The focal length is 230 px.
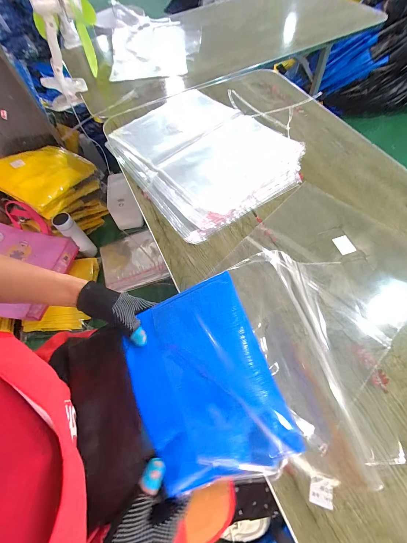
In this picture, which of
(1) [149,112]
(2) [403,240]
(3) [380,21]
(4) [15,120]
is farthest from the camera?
(3) [380,21]

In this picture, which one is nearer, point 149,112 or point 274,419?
point 274,419

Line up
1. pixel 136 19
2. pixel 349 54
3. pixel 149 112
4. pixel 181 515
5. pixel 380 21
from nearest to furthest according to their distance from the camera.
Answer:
pixel 181 515 → pixel 149 112 → pixel 136 19 → pixel 380 21 → pixel 349 54

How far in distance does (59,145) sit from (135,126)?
1.393 feet

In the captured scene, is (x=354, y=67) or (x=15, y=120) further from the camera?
(x=354, y=67)

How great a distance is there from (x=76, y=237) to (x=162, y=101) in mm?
553

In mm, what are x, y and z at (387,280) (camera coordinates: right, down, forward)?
(332, 16, 423)

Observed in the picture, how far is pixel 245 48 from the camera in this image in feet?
2.58

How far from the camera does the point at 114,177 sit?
1017 millimetres

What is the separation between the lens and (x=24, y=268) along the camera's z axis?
34.5cm

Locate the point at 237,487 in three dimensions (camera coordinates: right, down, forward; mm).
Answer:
(48, 311, 338)

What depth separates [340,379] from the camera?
1.163 feet

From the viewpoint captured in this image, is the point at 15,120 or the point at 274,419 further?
the point at 15,120

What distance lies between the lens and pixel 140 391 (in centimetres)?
30.6

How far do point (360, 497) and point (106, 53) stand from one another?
64.73 inches

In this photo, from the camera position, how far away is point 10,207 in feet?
2.68

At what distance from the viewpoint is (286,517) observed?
290 millimetres

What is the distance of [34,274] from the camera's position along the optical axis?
1.128ft

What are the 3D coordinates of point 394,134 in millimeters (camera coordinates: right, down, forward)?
(1112, -797, 1367)

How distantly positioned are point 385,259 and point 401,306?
92 mm

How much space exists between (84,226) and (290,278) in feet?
3.04

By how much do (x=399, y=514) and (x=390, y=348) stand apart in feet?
0.66

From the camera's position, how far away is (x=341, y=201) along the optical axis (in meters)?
0.51
